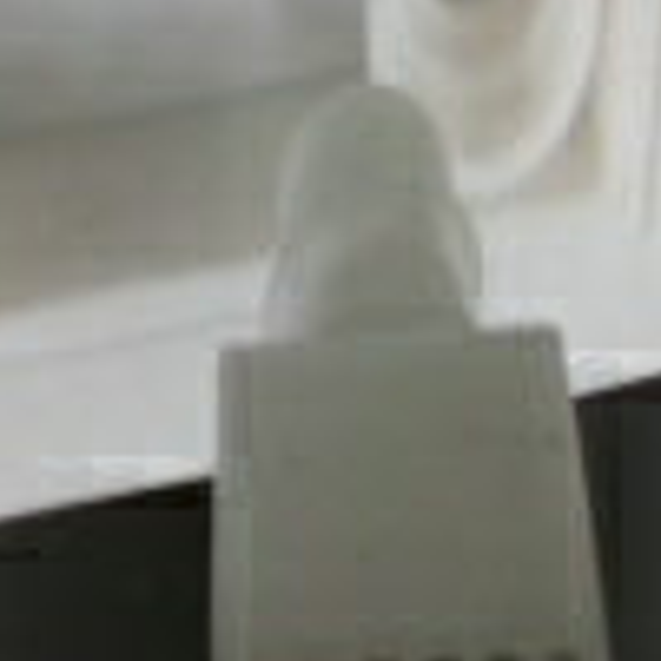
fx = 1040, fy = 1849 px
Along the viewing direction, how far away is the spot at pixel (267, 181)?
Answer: 17.4cm
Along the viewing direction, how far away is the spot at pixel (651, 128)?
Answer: 15.7cm
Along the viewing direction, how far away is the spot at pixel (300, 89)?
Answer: 18.2cm
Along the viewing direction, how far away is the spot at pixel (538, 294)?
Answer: 17.0cm
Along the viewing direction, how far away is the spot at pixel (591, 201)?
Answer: 16.2cm
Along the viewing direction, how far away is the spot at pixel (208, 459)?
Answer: 18.3cm
